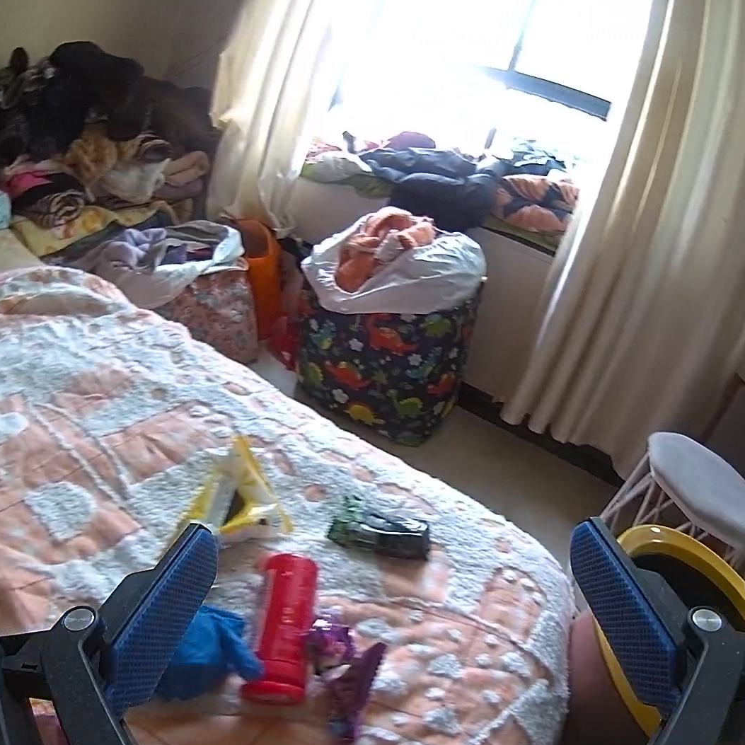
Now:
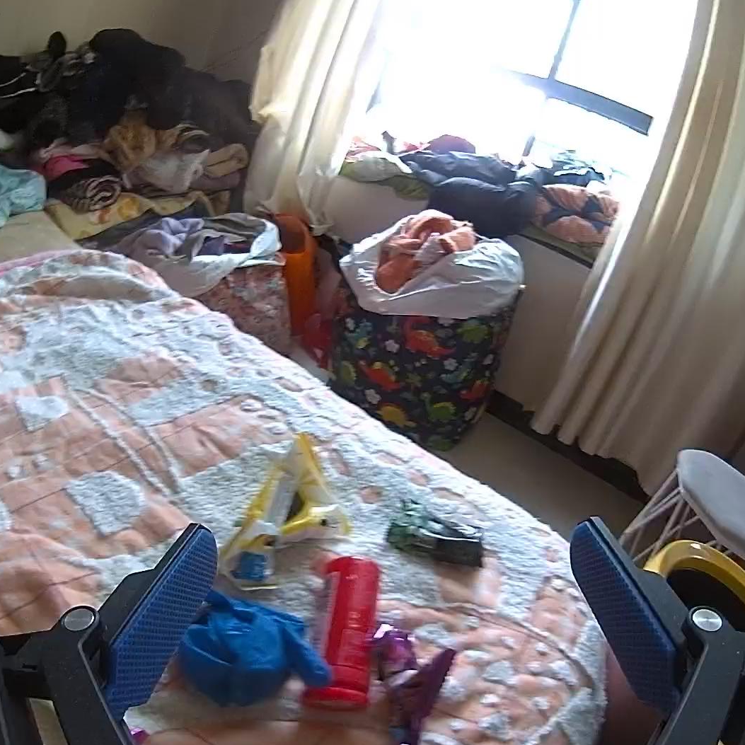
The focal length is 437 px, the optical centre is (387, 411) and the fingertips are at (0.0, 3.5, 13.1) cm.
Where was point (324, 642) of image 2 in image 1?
[259, 637]
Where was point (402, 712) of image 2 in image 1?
[339, 705]
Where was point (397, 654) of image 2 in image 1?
[333, 648]
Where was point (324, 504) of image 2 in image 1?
[264, 503]
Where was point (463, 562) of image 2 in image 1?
[408, 556]
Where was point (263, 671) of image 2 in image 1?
[199, 666]
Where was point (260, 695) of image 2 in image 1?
[200, 690]
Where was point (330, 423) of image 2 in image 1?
[275, 424]
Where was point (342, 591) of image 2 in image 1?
[278, 587]
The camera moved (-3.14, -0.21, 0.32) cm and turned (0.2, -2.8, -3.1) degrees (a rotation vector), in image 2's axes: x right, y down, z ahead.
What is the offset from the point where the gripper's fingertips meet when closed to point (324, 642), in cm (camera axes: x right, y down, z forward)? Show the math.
Match in image 1: (259, 637)
Lens distortion: too large to triangulate
Depth ~ 20.0 cm
Right of the camera ~ -3.3 cm
Down from the camera ~ 11.8 cm
Offset = (right, down, depth) - fingertips = (-3.3, 11.8, 20.0) - (0.0, 3.5, 13.1) = (-3.3, 8.3, 6.9) cm
Is that point where the fingertips would close? no
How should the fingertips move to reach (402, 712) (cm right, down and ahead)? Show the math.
Match in image 1: (339, 705)
Lens distortion: too large to triangulate
Depth ~ 18.4 cm
Right of the camera ~ 0.7 cm
Down from the camera ~ 15.3 cm
Offset = (right, down, depth) - fingertips = (0.7, 15.3, 18.4) - (0.0, 3.5, 13.1) = (0.7, 11.8, 5.3) cm
Is that point where the fingertips would close? no
